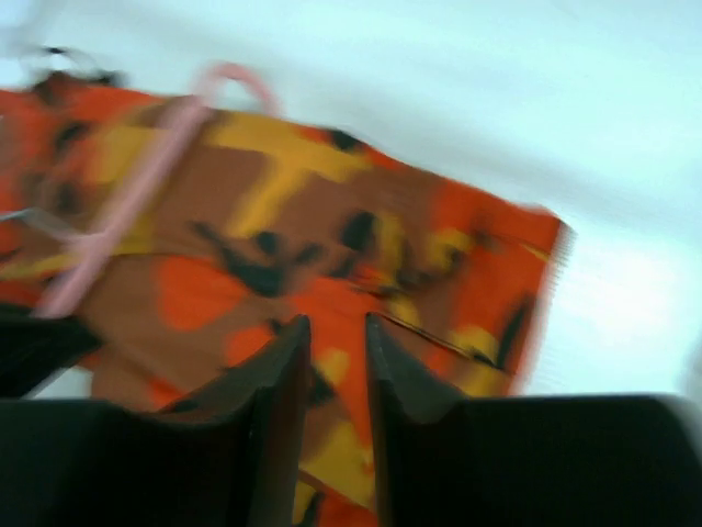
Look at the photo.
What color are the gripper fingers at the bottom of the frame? The gripper fingers are black.
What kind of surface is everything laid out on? a plain white surface
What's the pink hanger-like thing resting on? the patterned fabric
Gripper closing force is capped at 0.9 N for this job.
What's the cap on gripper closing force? The closing force is capped at 0.9 N.
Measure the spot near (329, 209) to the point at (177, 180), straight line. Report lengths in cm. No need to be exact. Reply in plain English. The Euclidean distance from the spot near (329, 209) to the point at (177, 180) measures 10 centimeters.
